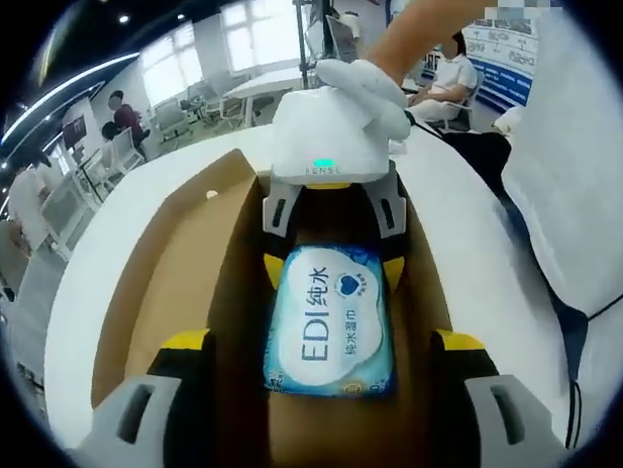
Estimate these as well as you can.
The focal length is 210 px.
distance from camera to the surface at (266,251)? 8 inches
distance from camera to the surface at (360,256)? 7 inches
distance from camera to the surface at (373,137)? 5 inches
distance from camera to the surface at (265,366)? 5 inches
distance from camera to the surface at (264,404)? 6 inches
